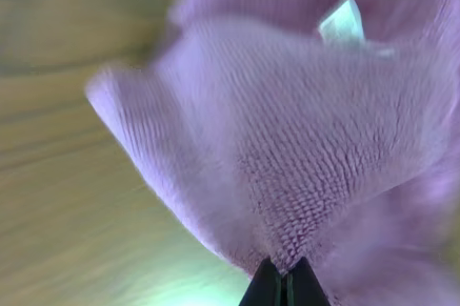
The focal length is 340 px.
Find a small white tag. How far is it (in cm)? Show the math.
Pixel: (342, 20)
Endpoints: (341, 0), (341, 41)
Size in pixels = 41 - 0 = 41 px
Actual size ≈ 2.5 cm
Distance from the camera = focal length × actual size / size in pixels = 340 × 2.5 / 41 = 20.7 cm
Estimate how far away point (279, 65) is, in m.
0.186
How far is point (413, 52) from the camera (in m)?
0.192
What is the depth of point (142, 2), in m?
0.201
